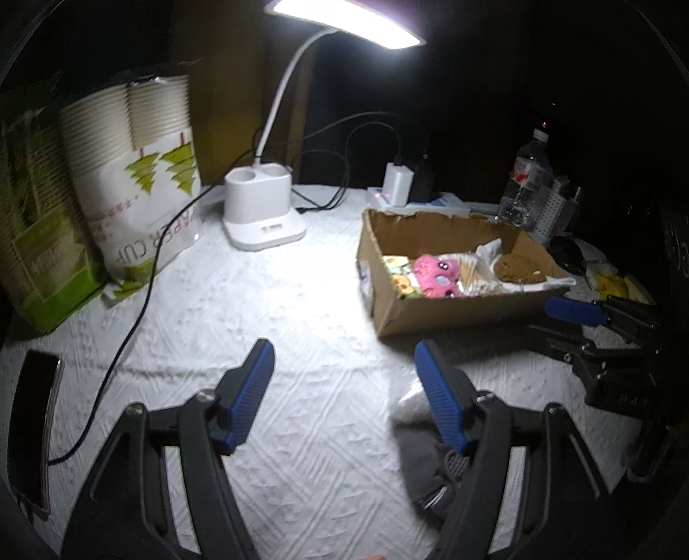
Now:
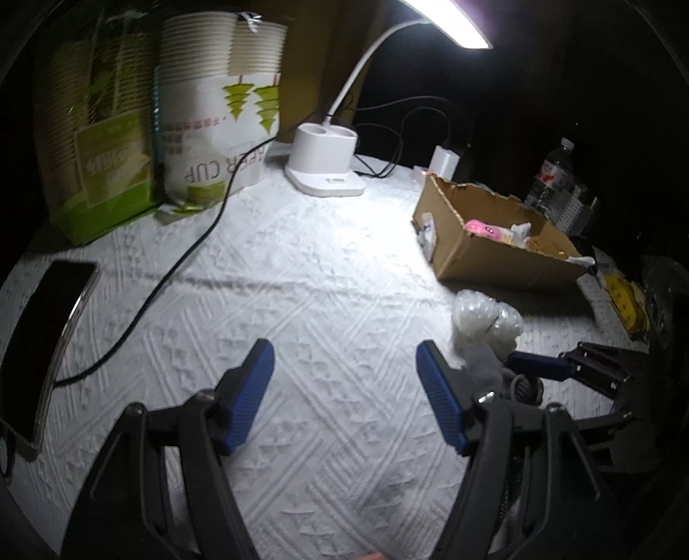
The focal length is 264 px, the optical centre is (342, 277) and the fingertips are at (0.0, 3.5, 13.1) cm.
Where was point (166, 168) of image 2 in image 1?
[101, 251]
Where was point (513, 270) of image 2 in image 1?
[468, 315]
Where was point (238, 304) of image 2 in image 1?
[169, 393]
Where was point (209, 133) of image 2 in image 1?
[124, 217]
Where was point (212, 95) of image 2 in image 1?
[117, 179]
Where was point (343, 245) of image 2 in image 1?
[271, 313]
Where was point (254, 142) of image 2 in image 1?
[175, 210]
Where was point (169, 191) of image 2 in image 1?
[110, 271]
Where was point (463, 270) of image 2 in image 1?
[405, 326]
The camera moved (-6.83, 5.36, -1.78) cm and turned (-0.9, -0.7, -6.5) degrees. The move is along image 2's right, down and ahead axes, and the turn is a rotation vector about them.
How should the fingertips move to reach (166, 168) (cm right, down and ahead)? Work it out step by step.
In image 1: (101, 251)
Lens distortion: too large to triangulate
Depth ≈ 20.9 cm
Right of the camera ≈ -18.0 cm
Down from the camera ≈ -11.2 cm
Offset = (right, down, depth) - fingertips = (-18.0, -11.2, 20.9) - (0.0, 3.5, 13.1) = (-18.0, -14.7, 7.8) cm
Between the fingers? no
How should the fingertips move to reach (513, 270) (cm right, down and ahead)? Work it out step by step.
In image 1: (468, 315)
Lens distortion: too large to triangulate
Depth ≈ 24.8 cm
Right of the camera ≈ 18.8 cm
Down from the camera ≈ -0.8 cm
Offset = (right, down, depth) - fingertips = (18.8, -0.8, 24.8) - (0.0, 3.5, 13.1) = (18.8, -4.3, 11.7) cm
Between the fingers? no
